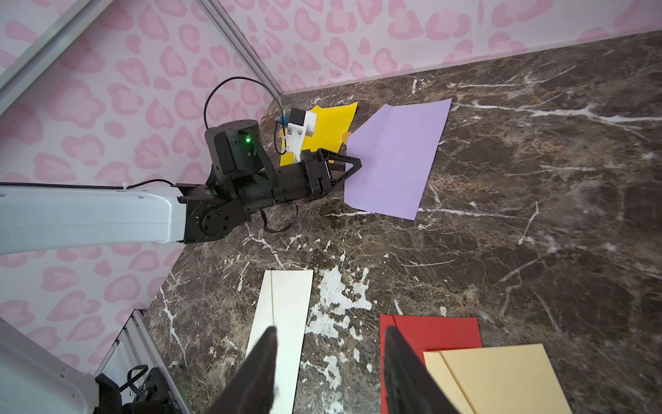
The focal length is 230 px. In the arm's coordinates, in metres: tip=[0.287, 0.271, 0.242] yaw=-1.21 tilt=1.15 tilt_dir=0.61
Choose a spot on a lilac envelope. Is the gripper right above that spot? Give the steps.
Lilac envelope: pixel (394, 143)
Going straight down, the gripper lands at: (430, 370)
Error right in the picture ≈ 0.017 m (measured parallel to the ground, though from here the point appears left of the landing spot)
Error up in the picture ≈ 0.325 m
Picture right, in the arm's axes = (cos(yaw), sin(yaw)) = (cos(-1.21), sin(-1.21)) = (0.353, -0.936)
Picture up, in the arm's axes = (-sin(yaw), cos(yaw)) = (0.936, 0.353)
Move = error right · picture right + error up · picture up = 0.017 · (0.353, -0.936) + 0.325 · (0.936, 0.353) = (0.310, 0.099) m
Target = tip + move = (0.287, 0.271) + (0.310, 0.099) = (0.597, 0.370) m
Distance to move = √(0.310² + 0.099²) = 0.325 m
Lined up (within 0.02 m)? 0.325 ≥ 0.02, so no
